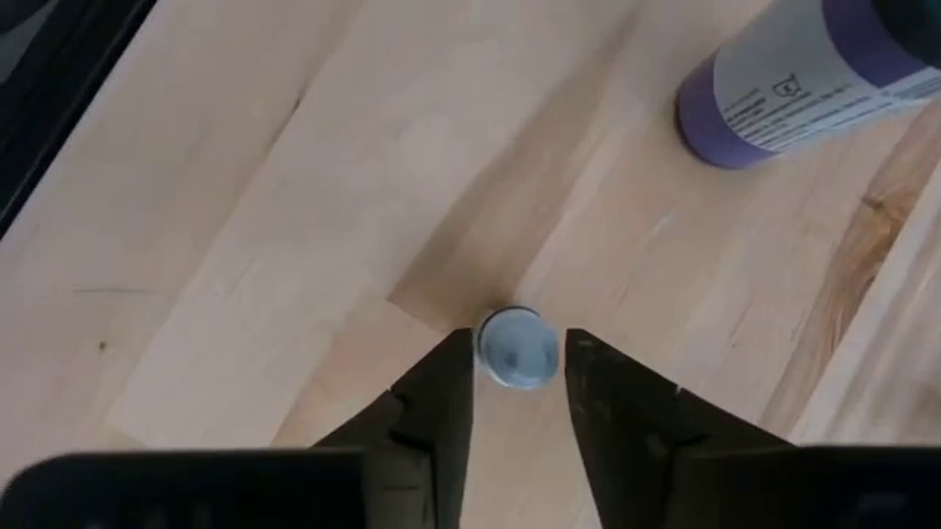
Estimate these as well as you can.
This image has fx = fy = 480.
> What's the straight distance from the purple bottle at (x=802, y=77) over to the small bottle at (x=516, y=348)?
approximately 0.083 m
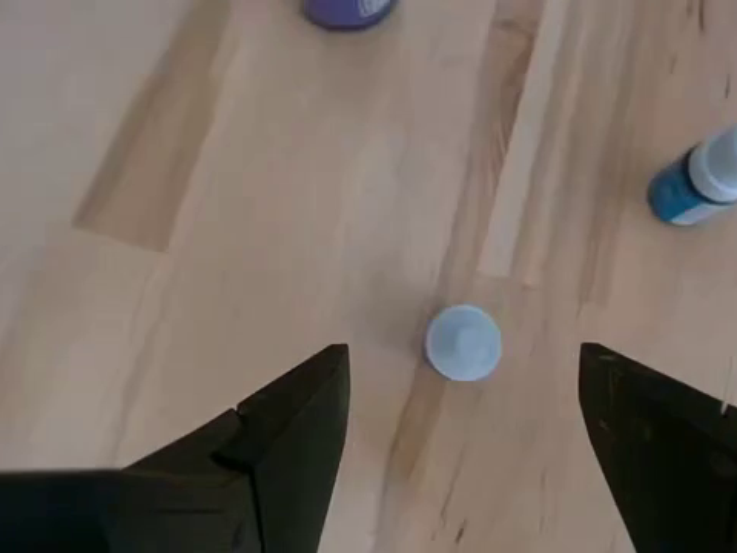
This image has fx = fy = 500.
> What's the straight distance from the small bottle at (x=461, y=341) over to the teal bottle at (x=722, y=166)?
approximately 0.077 m
